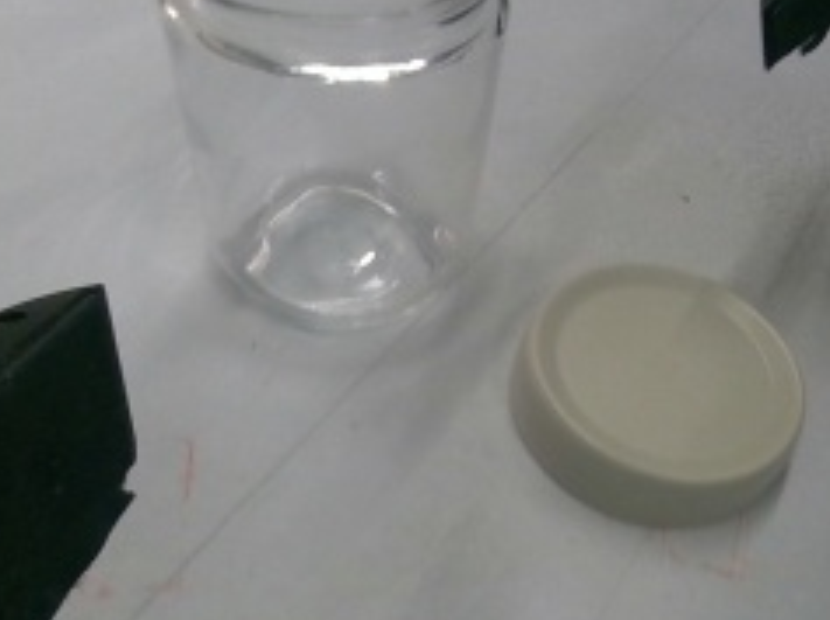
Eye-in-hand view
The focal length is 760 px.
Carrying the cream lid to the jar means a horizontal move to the left in the frame.
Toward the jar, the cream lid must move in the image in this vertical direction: up.
